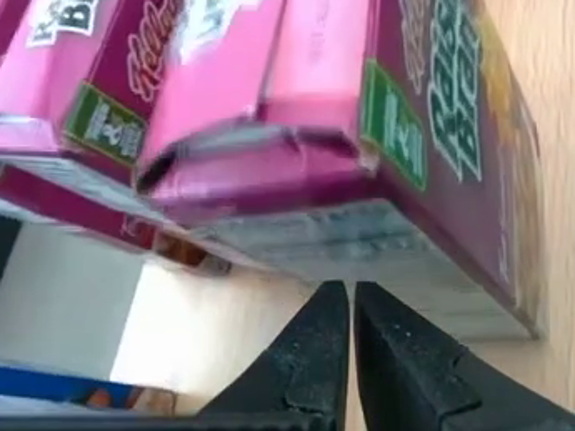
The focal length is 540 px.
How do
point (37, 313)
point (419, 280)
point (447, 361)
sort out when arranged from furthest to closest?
point (37, 313) → point (419, 280) → point (447, 361)

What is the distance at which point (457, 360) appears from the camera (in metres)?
0.070

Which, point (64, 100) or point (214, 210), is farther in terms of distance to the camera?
point (64, 100)

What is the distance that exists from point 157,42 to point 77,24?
0.017 m

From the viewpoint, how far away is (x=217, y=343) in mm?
218

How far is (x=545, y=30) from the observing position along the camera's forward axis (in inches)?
7.38

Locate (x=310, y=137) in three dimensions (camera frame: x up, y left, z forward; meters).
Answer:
(0.010, -0.003, 0.072)

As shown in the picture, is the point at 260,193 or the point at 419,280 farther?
the point at 419,280

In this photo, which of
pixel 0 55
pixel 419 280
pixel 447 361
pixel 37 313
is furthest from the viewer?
pixel 37 313

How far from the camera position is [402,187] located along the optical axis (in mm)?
75

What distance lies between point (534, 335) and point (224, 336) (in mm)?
117

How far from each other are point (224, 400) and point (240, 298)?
0.158m

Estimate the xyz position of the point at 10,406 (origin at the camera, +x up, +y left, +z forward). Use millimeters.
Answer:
(-49, 70, 138)

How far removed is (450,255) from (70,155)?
3.02 inches

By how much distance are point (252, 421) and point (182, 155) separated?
55mm

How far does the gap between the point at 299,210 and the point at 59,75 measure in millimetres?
62

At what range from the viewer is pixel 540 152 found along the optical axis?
0.562ft

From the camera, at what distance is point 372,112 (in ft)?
0.227

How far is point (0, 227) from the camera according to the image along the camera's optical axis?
223.8 centimetres

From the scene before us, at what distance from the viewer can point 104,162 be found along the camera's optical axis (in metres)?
0.115

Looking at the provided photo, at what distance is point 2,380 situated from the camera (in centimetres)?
17.4

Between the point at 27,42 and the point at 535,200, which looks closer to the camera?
the point at 27,42

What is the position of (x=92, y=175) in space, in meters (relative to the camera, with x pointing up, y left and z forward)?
(0.009, 0.043, 0.119)
